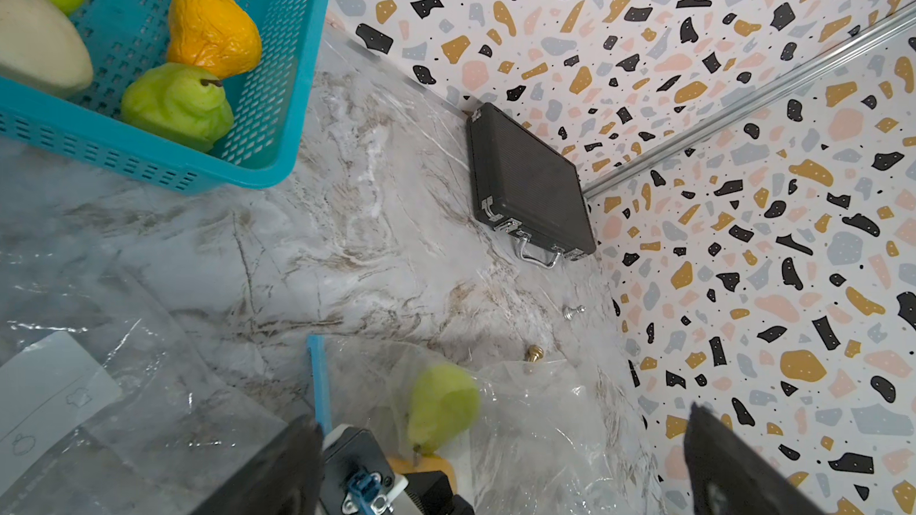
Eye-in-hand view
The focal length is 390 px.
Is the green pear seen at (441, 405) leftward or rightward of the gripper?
That's left.
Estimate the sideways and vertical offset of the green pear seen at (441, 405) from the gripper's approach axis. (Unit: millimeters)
Shift 59 mm left and 240 mm down.
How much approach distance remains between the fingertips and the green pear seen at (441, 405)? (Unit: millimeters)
Around 194 mm forward.
